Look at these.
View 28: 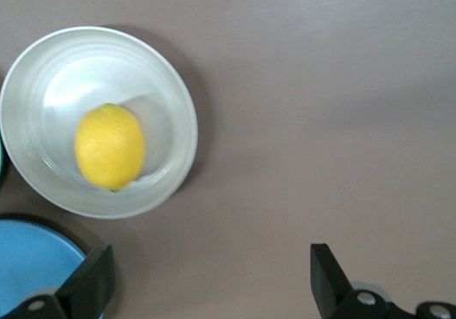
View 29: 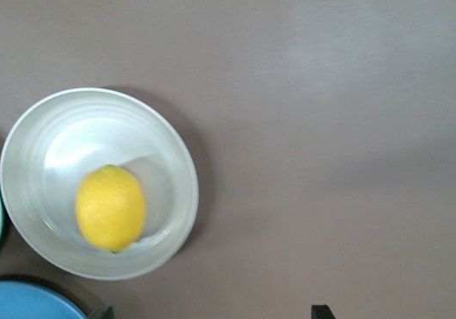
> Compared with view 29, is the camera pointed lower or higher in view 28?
lower
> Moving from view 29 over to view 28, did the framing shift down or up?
down
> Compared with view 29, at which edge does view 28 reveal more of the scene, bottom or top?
bottom
